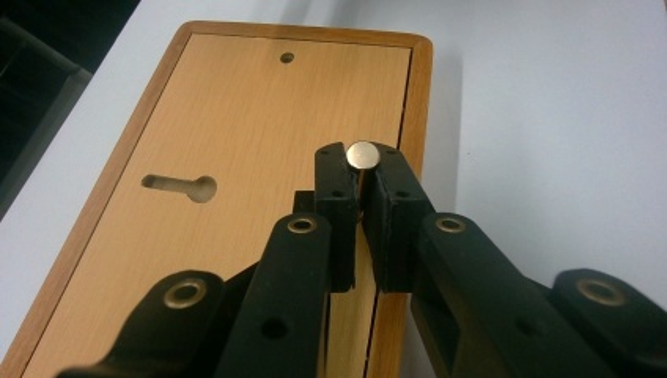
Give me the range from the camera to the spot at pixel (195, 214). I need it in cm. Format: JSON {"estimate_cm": 12.2}
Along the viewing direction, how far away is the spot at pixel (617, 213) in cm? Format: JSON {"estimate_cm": 9.9}
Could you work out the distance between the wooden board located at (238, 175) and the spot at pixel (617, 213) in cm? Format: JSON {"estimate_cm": 11.9}
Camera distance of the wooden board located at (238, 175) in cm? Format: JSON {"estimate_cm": 11.9}
